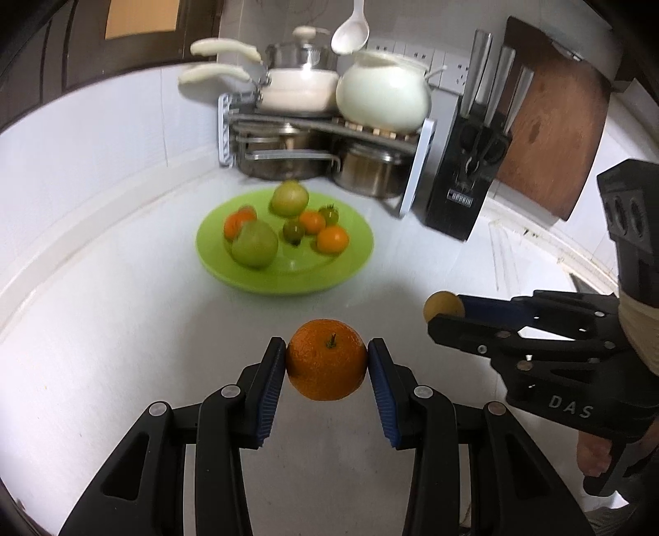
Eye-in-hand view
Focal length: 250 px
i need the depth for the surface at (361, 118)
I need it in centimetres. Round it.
approx. 32 cm
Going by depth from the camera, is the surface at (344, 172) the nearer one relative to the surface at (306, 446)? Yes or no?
no
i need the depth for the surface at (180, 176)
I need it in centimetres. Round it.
approx. 40 cm
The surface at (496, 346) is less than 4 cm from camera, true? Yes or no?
no
